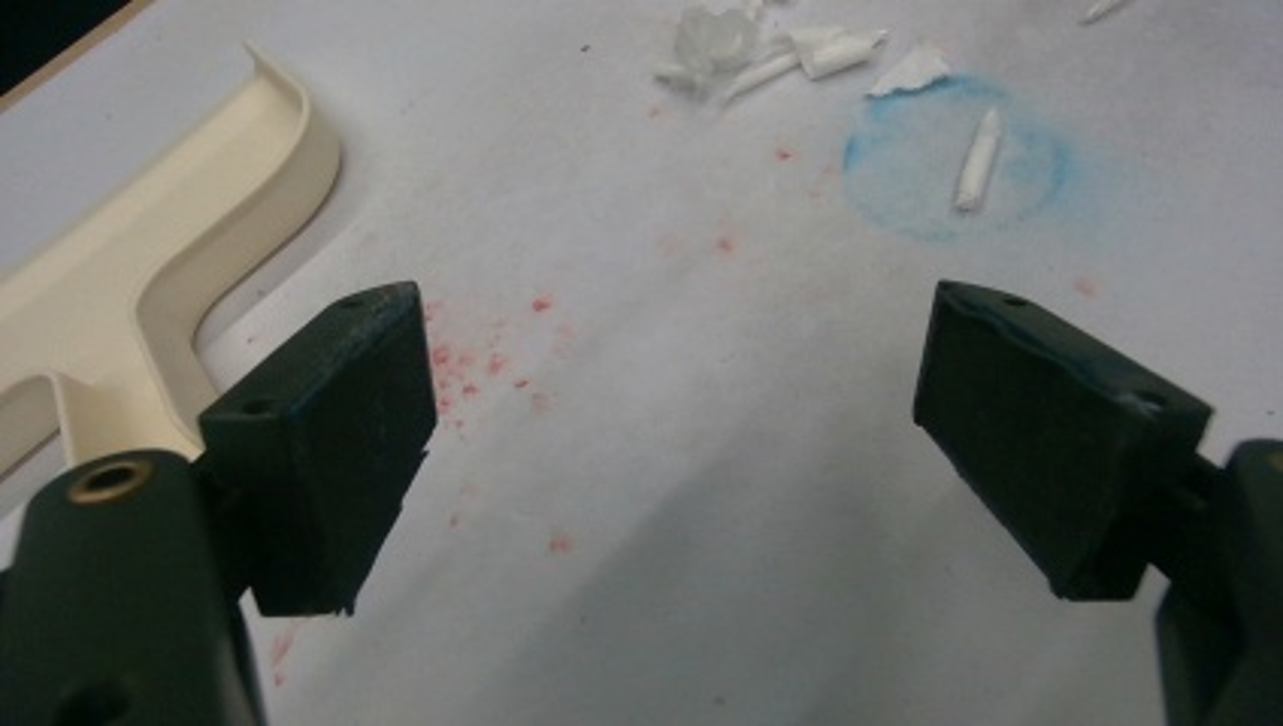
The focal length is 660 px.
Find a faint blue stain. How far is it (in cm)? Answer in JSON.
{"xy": [915, 128], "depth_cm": 15.2}
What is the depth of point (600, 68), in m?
0.197
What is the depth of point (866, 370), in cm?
12.6
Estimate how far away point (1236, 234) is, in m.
0.119
